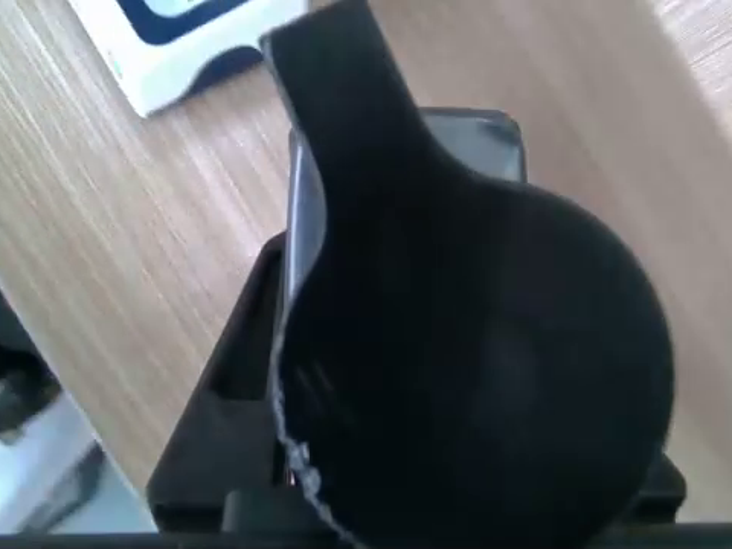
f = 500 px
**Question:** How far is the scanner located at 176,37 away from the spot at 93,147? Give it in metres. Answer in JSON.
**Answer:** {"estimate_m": 0.07}

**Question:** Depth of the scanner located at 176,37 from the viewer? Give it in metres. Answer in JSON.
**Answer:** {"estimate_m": 0.23}

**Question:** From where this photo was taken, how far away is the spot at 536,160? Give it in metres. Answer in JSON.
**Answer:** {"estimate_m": 0.31}

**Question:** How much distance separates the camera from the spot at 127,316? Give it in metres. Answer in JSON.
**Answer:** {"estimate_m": 0.23}

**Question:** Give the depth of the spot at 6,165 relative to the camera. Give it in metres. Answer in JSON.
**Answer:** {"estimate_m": 0.23}

